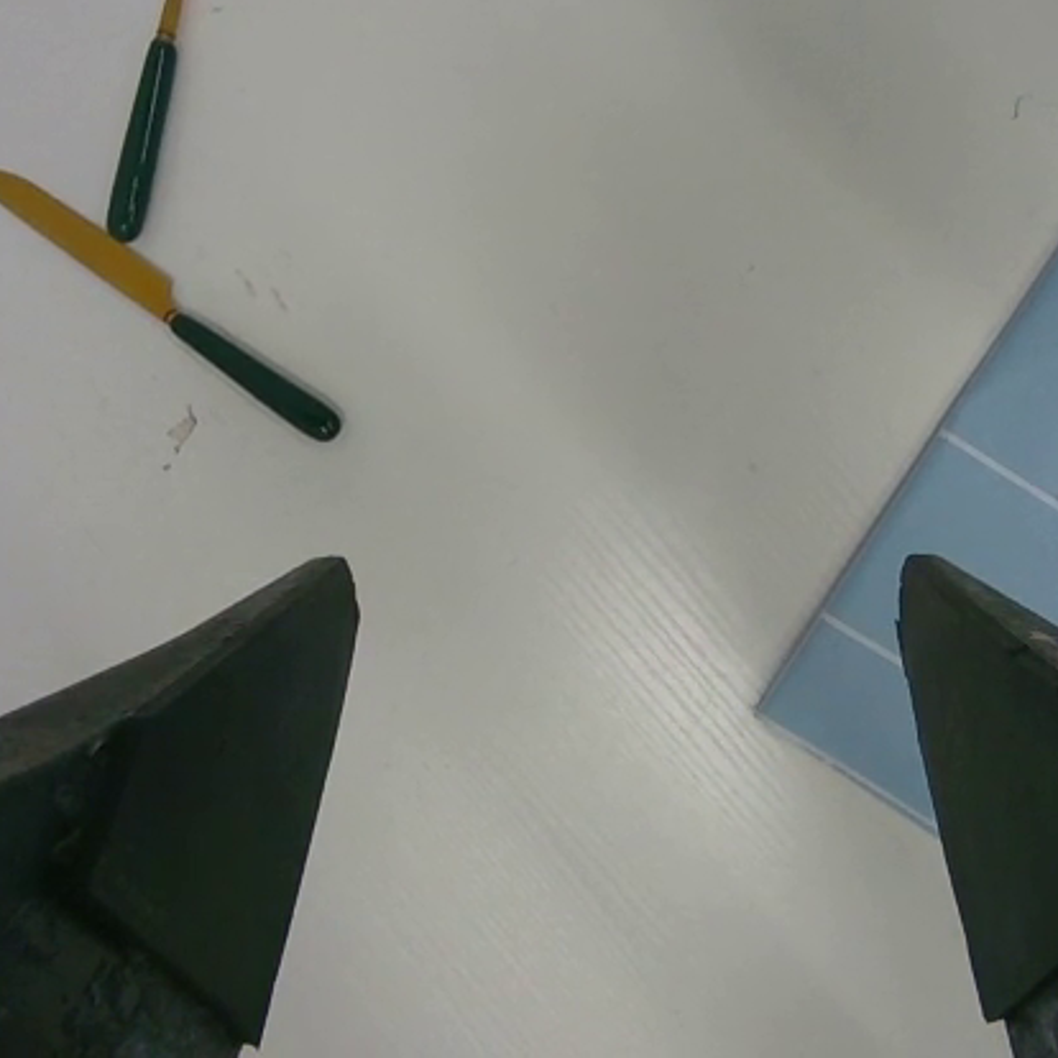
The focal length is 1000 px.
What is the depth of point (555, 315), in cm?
39.3
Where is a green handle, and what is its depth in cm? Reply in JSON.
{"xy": [277, 392], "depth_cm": 40.0}
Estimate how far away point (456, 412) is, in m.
0.40
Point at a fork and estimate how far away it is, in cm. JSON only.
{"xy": [123, 215], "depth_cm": 40.5}
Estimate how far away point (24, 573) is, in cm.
41.9
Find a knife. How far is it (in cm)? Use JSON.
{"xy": [136, 277], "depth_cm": 41.0}
